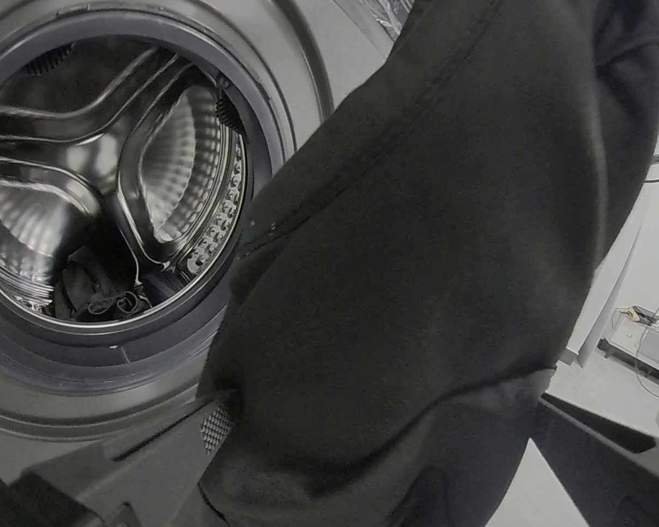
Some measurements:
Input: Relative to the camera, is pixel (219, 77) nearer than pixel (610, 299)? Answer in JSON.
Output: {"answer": true}
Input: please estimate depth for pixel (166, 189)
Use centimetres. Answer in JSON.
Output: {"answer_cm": 50.3}
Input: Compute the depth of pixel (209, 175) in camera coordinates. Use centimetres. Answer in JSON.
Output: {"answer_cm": 56.1}
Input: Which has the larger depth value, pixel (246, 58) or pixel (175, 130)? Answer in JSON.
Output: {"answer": "pixel (175, 130)"}
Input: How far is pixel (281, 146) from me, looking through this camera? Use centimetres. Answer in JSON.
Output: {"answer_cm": 27.7}
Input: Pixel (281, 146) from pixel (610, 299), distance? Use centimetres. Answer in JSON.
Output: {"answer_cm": 204.3}
